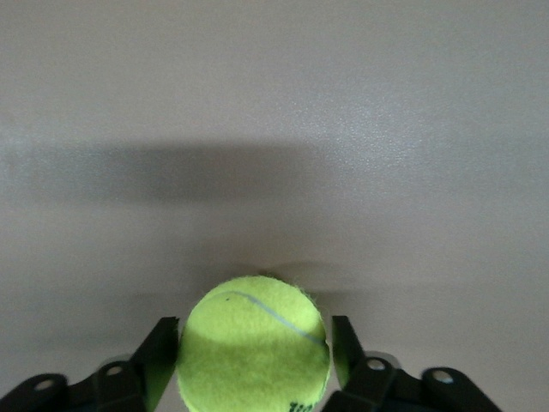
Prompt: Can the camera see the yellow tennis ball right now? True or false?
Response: True.

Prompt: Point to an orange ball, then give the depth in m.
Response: Not in frame.

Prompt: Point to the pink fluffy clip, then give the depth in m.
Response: No pink fluffy clip in view.

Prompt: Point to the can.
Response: Can not found.

